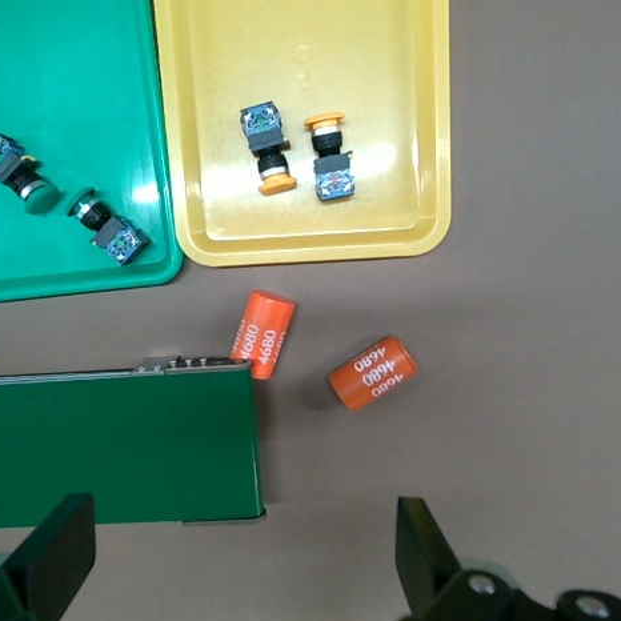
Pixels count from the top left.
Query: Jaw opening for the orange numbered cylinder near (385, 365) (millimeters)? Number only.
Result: 46
